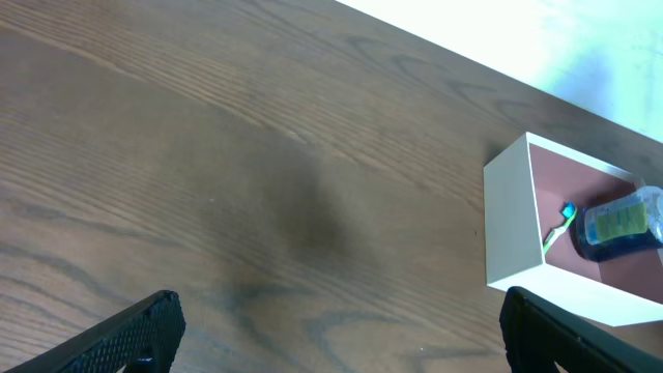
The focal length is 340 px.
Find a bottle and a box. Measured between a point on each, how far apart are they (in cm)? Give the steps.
Bottle: pixel (617, 226), depth ≈ 42.9 cm
Box: pixel (542, 174), depth ≈ 48.6 cm
Difference in the image plane ≈ 9.4 cm
Depth difference = 48.6 − 42.9 = 5.7 cm
Total distance = √(difference in the image plane² + depth difference²) = √(9.4² + 5.7²) = 11.0 cm
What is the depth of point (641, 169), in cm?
63.4
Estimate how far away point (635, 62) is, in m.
0.576
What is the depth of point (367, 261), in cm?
39.1
